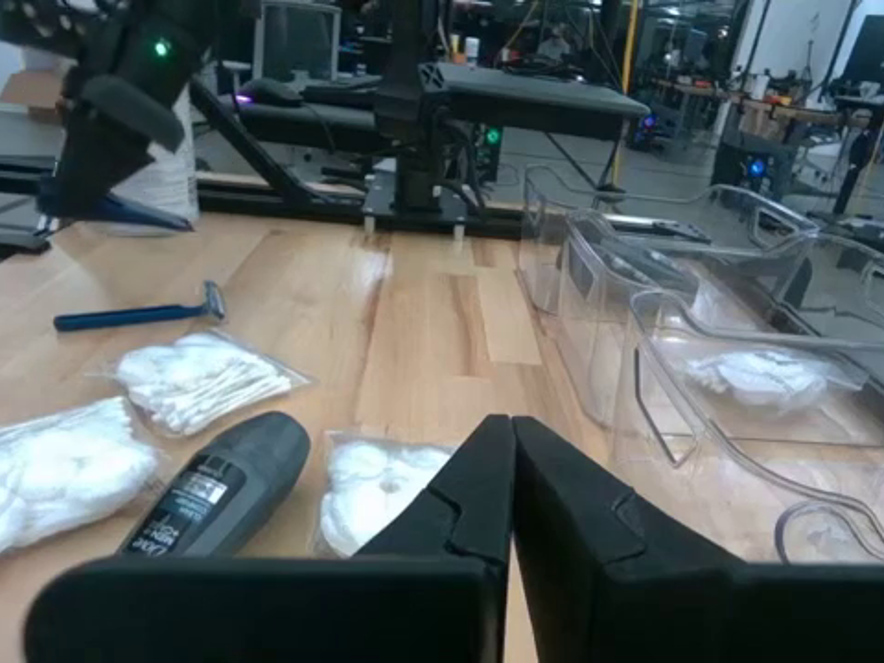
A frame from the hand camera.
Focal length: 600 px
Query: Figure out the three-component gripper-frame offset to the white packet at (19, 481). Measure in cm.
Result: left 20.9, down 9.8 and forward 12.8
